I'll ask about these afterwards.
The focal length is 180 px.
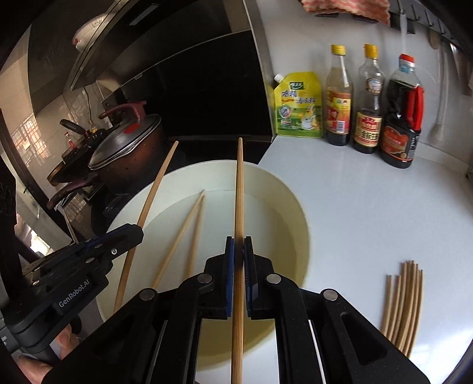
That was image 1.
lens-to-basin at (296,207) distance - 20 centimeters
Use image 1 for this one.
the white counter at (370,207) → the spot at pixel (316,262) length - 14 centimeters
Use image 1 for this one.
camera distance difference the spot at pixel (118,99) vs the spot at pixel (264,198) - 33 centimeters
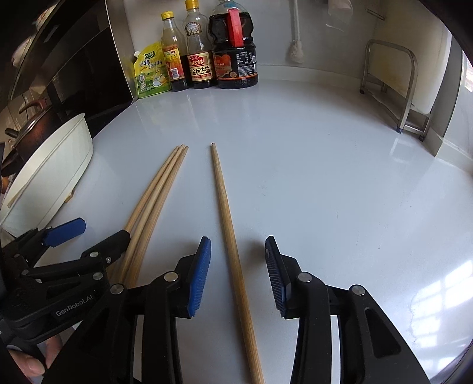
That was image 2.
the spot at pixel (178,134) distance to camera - 25 centimeters
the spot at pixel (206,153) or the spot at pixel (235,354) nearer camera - The spot at pixel (235,354)
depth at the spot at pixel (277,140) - 21 centimeters
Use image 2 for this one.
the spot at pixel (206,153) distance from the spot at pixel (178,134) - 8 centimeters
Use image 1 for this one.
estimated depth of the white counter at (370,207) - 25 centimeters
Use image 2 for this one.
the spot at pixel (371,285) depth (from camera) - 10 centimeters
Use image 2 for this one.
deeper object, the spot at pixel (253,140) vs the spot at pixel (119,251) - The spot at pixel (253,140)
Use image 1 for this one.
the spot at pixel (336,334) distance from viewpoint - 4 centimeters
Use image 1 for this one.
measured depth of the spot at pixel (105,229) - 37 centimeters
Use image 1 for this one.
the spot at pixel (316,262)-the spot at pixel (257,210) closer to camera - The spot at pixel (316,262)
